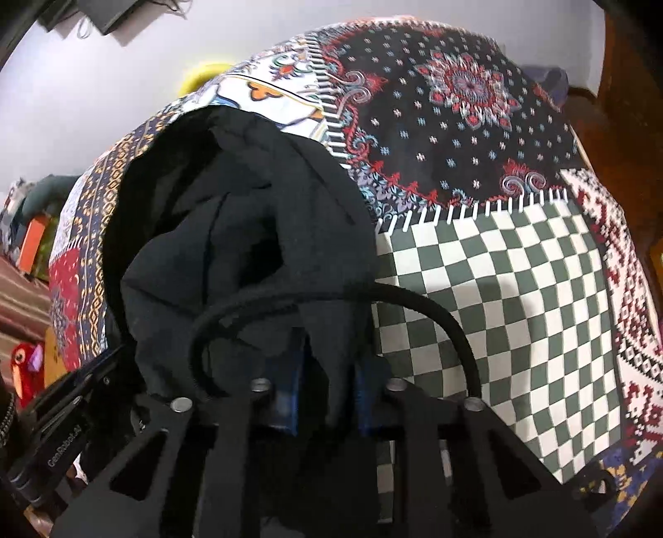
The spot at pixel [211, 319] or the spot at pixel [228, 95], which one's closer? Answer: spot at pixel [211, 319]
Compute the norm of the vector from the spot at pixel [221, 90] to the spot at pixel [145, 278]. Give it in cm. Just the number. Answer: 20.9
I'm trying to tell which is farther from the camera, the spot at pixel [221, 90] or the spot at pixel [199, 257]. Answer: spot at pixel [221, 90]
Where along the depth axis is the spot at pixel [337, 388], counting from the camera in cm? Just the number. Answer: 9.4
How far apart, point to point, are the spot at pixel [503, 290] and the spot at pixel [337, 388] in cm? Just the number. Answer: 10.9
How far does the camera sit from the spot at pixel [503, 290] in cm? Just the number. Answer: 12.2
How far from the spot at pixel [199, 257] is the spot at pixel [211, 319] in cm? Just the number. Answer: 3.6
